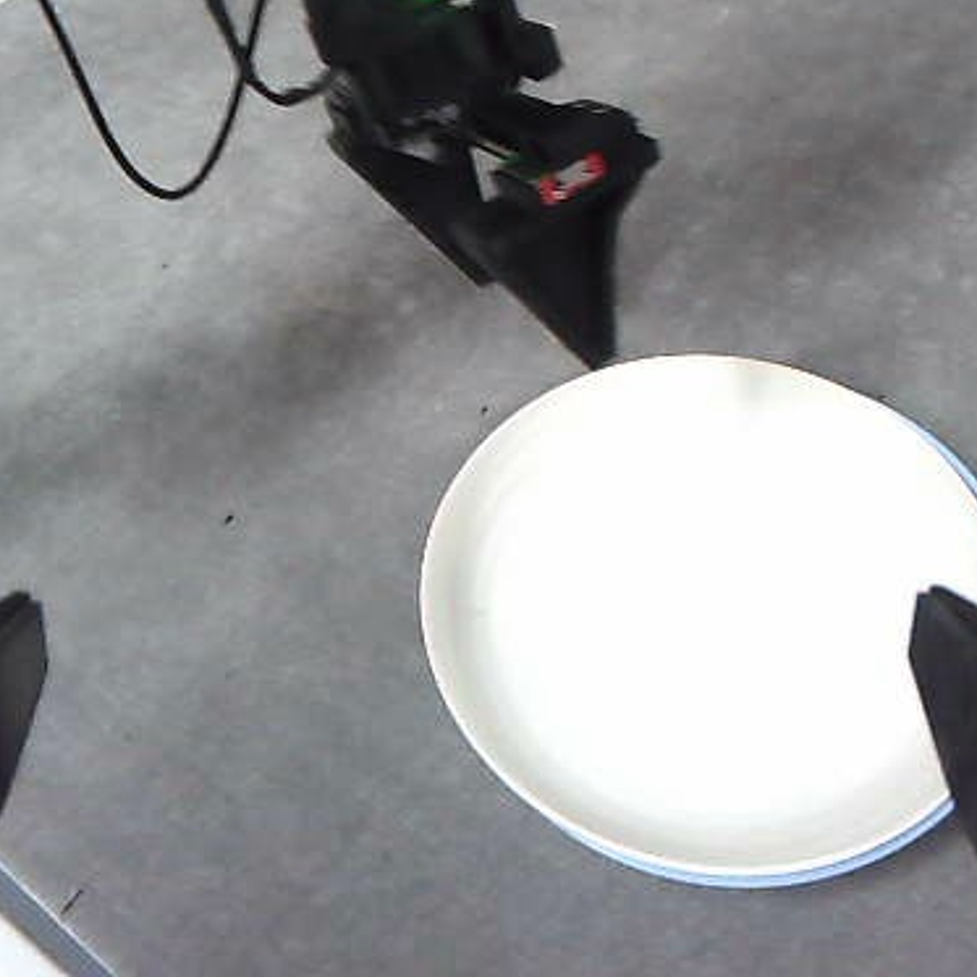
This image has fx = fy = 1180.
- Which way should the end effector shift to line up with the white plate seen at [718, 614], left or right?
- right
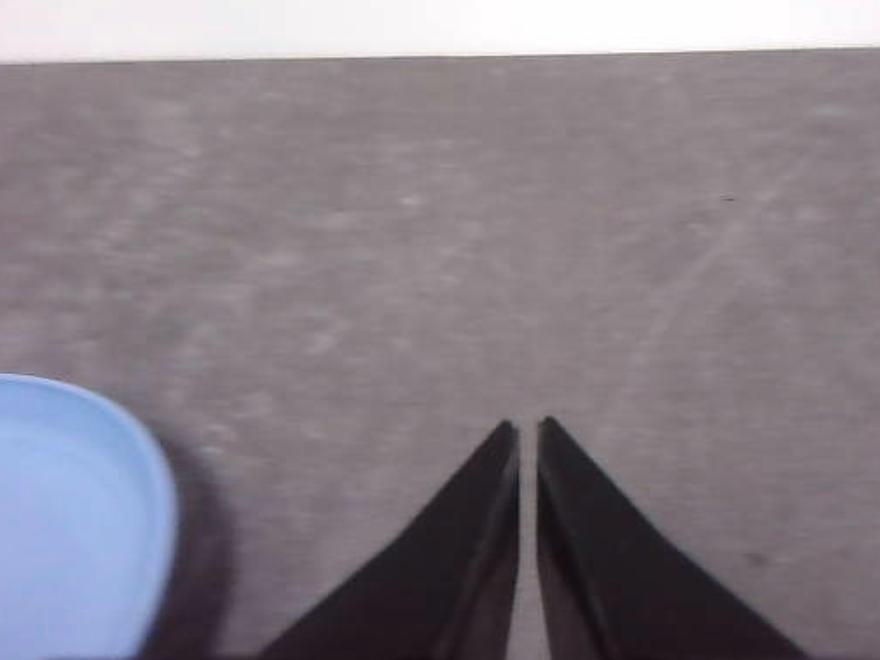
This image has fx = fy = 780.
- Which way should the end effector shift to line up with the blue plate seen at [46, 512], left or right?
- left
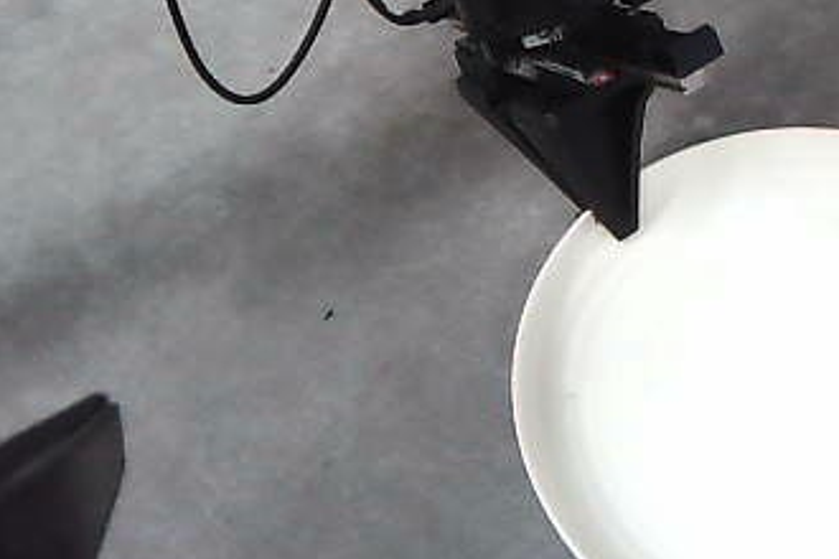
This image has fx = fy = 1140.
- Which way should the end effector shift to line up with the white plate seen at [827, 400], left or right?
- right
